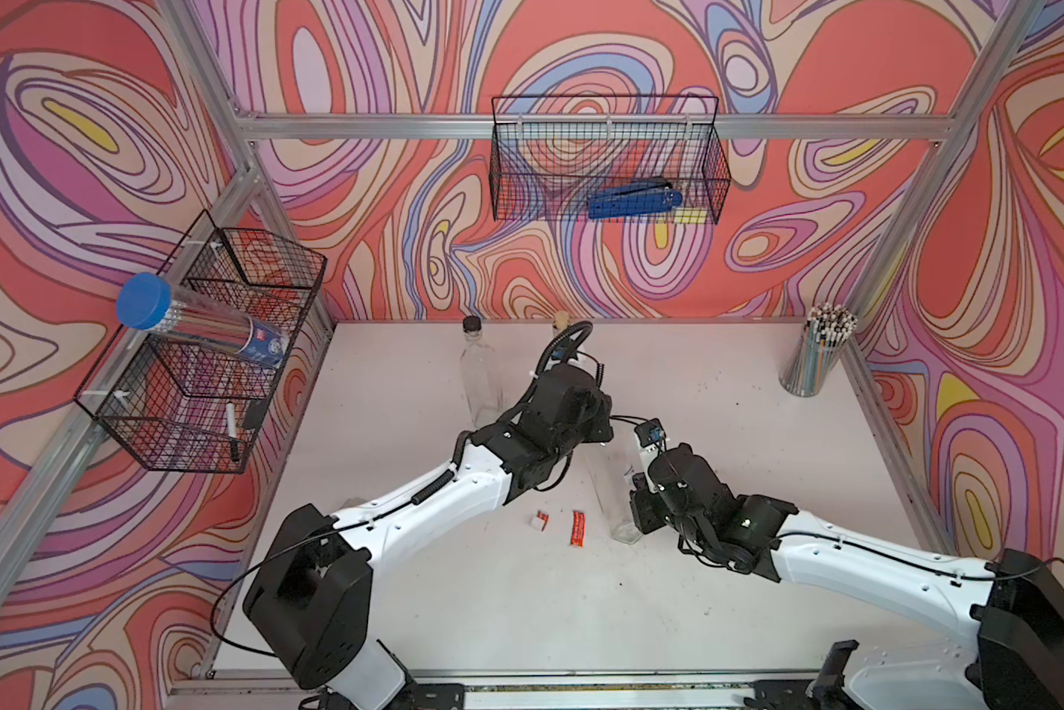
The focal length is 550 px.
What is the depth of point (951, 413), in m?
0.945
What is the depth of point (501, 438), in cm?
60.9
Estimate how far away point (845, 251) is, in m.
1.132
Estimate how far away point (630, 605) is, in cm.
85.1
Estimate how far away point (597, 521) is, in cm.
92.9
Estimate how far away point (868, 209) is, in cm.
106.0
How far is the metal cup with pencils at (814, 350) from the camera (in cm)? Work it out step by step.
Edge pixels: (790, 393), (839, 306)
Real size ≈ 19.6 cm
Apparent size = √((839 - 790)² + (393 - 306)²) = 100 px
Distance from the camera = focal length · real size / apparent size = 550 · 19.6 / 100 = 107.8 cm
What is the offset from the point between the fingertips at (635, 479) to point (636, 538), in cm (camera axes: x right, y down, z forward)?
0.8, 10.3, 4.5
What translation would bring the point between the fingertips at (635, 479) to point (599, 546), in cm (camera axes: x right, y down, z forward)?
-5.1, 12.2, 6.6
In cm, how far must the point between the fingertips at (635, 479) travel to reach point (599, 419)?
15.3
